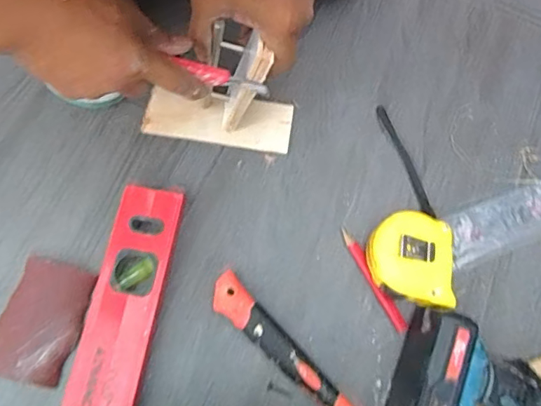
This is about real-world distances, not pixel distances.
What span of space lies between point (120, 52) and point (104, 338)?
258 mm

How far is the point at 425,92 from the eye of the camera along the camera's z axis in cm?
54.5

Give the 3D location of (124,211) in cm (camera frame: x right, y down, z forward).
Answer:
(-14.2, 0.5, 47.4)

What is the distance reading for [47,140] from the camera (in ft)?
1.686

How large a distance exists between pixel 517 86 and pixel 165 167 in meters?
0.410

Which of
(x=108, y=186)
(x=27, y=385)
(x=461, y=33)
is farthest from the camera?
(x=461, y=33)

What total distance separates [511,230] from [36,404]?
48.3 centimetres

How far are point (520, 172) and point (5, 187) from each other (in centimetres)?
54.2

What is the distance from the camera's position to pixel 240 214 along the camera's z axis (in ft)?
1.655

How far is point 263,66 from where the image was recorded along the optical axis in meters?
0.386

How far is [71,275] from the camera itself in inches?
18.74

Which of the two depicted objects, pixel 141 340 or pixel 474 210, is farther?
pixel 474 210

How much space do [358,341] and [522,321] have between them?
6.30 inches

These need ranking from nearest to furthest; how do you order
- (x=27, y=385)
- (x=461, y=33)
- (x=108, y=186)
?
1. (x=27, y=385)
2. (x=108, y=186)
3. (x=461, y=33)

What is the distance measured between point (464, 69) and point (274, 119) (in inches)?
9.27

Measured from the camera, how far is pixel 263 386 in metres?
0.472

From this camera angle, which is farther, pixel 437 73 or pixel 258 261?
pixel 437 73

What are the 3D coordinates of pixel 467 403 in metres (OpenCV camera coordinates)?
(0.152, 0.151, 0.407)

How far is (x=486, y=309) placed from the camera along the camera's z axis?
1.618 ft

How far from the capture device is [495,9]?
58.1cm

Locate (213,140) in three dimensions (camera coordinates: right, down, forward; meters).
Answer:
(-0.062, -0.069, 0.517)

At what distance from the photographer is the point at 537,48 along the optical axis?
571 millimetres

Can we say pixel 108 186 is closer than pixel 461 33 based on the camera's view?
Yes
